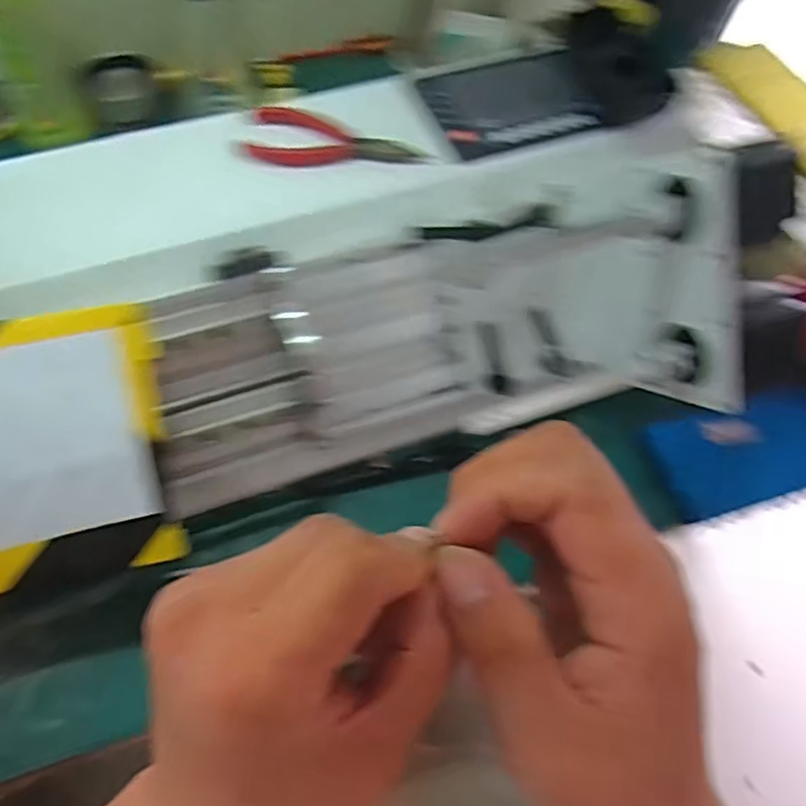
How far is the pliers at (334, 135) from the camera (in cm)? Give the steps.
Edges: (256, 124), (424, 152)
True size across the view ≈ 11.4 cm
Size in the image = √((424 − 256)² + (152 − 124)²) = 170 px
Focal length ≈ 640 px
Depth = focal length × true size / size in the image = 640 × 11.4 / 170 = 42.9 cm
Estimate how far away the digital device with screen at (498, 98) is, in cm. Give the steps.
Edges: (416, 81), (602, 124)
True size across the view ≈ 13.7 cm
Size in the image = √((602 − 416)² + (124 − 81)²) = 191 px
Depth = focal length × true size / size in the image = 640 × 13.7 / 191 = 45.9 cm
